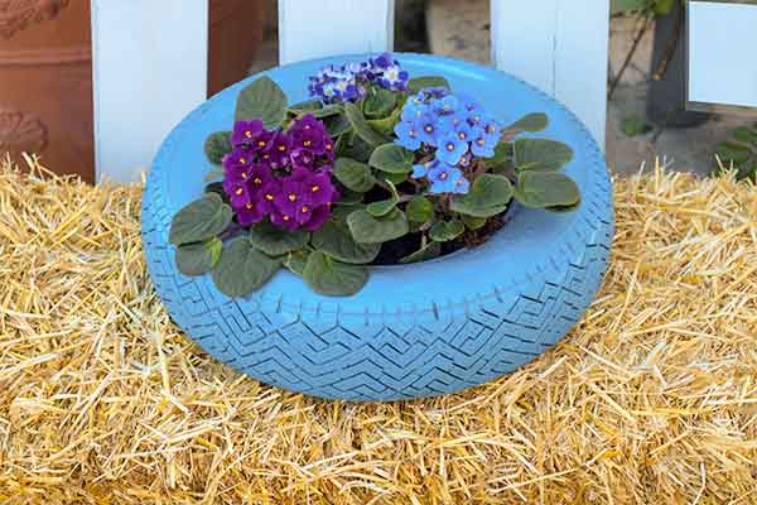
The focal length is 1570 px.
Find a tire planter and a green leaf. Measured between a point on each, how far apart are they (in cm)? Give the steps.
Tire planter: at (396, 301), depth ≈ 188.5 cm
Green leaf: at (244, 269), depth ≈ 190.7 cm
Difference in the image plane ≈ 18.9 cm
Depth difference = 190.7 − 188.5 = 2.2 cm
Total distance = √(difference in the image plane² + depth difference²) = √(18.9² + 2.2²) = 19.0 cm
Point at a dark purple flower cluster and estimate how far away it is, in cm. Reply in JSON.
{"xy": [280, 174], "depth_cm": 193.1}
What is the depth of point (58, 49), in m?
2.60
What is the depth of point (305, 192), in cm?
189.2
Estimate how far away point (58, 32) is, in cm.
258.1
